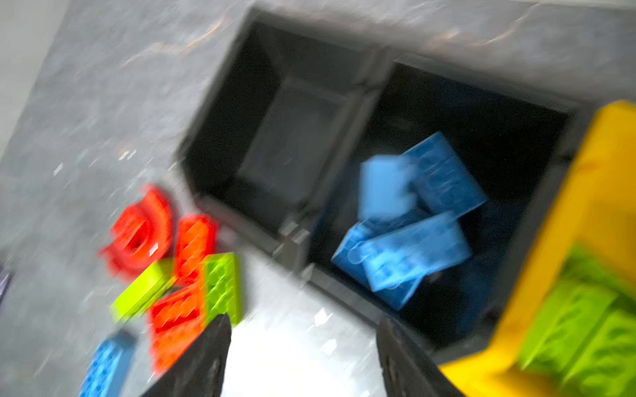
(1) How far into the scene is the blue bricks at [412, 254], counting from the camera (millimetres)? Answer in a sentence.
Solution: From the lens, the blue bricks at [412, 254] is about 160 millimetres away.
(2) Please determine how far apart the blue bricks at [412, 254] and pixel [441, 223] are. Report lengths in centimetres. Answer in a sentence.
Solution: The 3D distance between the blue bricks at [412, 254] and pixel [441, 223] comes to 2.8 centimetres.
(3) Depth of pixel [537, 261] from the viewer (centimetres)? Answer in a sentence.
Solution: The depth of pixel [537, 261] is 11.6 centimetres.
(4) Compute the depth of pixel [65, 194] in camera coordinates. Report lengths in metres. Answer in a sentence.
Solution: The range from the camera to pixel [65, 194] is 0.328 metres.
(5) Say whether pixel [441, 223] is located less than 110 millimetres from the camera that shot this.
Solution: no
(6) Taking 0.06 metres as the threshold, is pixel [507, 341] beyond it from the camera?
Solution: yes
